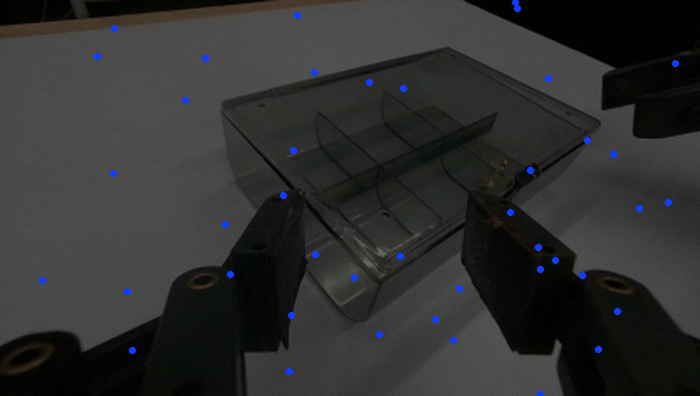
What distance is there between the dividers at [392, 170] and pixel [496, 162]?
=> Roughly 9 cm
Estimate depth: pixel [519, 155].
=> Roughly 26 cm
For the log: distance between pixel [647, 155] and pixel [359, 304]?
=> Roughly 31 cm
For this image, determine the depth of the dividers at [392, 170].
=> Roughly 22 cm
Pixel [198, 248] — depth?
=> Roughly 18 cm
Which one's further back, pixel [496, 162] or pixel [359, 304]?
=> Pixel [496, 162]
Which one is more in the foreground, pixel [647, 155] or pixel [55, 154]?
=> Pixel [55, 154]
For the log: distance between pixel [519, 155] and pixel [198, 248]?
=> Roughly 22 cm
